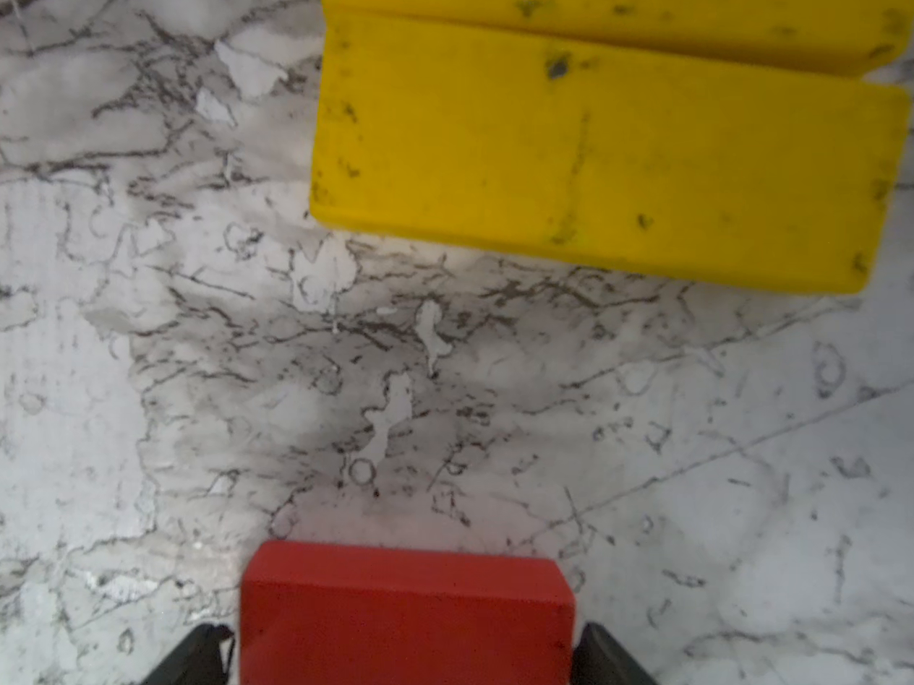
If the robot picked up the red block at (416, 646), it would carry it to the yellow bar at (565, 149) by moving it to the right in the frame.
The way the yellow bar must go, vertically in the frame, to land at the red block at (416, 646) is down.
